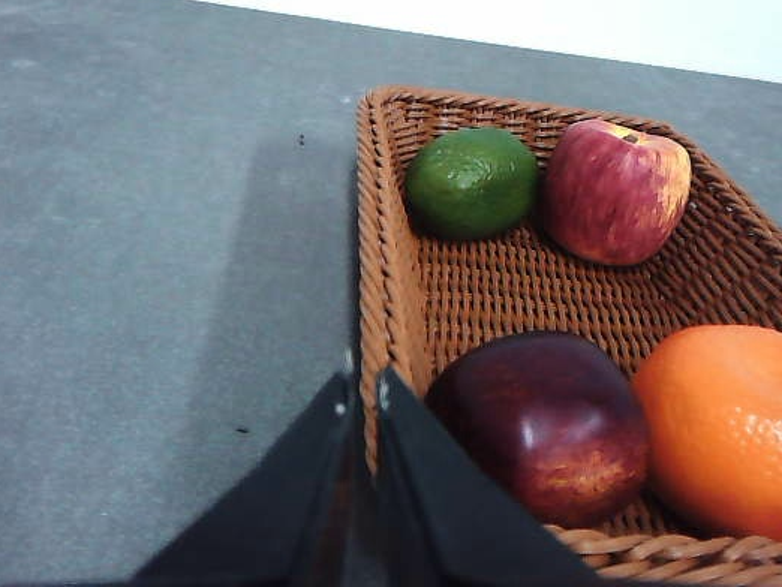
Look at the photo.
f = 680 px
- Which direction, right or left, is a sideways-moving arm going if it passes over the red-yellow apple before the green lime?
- left
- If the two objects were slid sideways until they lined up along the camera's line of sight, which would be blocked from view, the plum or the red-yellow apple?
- the red-yellow apple
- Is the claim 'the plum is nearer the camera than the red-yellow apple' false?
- no
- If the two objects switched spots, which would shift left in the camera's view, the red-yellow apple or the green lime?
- the red-yellow apple
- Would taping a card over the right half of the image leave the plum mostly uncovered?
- no
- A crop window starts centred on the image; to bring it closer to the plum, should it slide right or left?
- right
